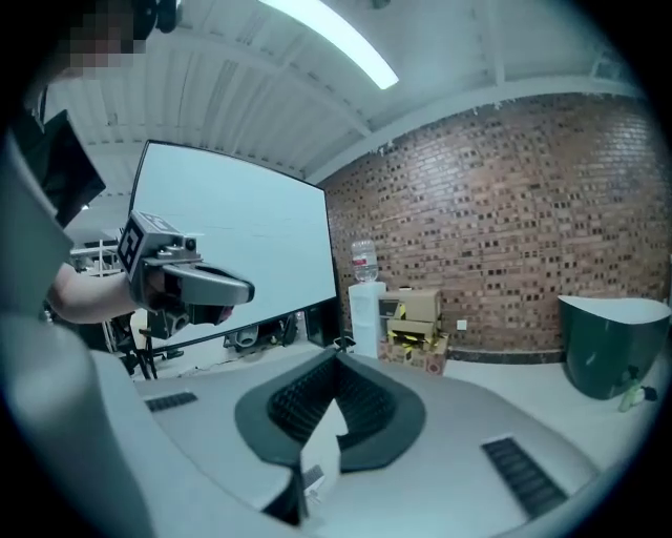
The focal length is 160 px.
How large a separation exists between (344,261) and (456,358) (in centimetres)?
174.6

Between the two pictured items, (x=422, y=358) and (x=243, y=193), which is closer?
(x=243, y=193)

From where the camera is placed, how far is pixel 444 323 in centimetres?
133.7

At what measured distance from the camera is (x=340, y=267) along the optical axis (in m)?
2.253

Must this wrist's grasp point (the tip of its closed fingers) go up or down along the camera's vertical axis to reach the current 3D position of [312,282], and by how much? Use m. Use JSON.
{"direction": "down", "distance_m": 0.056}

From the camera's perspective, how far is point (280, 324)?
2.434m

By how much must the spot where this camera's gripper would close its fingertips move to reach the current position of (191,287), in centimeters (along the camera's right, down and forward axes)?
(-14.0, -3.1, 2.4)

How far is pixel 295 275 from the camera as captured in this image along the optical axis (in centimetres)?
95.5

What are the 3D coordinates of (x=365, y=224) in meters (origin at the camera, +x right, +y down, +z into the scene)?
(0.385, -0.512, 1.903)

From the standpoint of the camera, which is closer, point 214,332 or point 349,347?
point 214,332

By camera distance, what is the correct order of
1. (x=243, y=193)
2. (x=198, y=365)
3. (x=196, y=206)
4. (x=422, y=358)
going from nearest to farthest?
(x=196, y=206)
(x=243, y=193)
(x=422, y=358)
(x=198, y=365)

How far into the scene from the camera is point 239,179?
71.4 cm

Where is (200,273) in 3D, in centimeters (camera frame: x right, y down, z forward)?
(-14.0, 0.8, 13.7)

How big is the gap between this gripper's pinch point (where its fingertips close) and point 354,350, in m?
1.705

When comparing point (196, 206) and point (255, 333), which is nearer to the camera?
point (196, 206)

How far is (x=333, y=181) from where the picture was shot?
87.70 inches

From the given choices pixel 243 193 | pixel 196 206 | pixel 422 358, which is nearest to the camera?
pixel 196 206

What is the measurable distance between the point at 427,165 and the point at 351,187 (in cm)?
99.7

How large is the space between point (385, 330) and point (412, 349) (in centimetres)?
41.1

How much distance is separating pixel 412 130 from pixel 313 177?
1721 mm

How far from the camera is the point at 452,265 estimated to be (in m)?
1.280

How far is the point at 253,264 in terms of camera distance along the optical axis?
755 millimetres

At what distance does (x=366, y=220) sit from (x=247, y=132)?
1.934 m

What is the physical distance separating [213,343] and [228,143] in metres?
3.075

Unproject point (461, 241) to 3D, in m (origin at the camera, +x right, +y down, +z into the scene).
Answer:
(1.142, -0.223, 1.202)

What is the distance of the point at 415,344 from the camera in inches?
46.34

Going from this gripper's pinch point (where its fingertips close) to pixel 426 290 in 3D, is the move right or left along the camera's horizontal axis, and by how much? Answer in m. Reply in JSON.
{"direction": "right", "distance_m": 0.883}
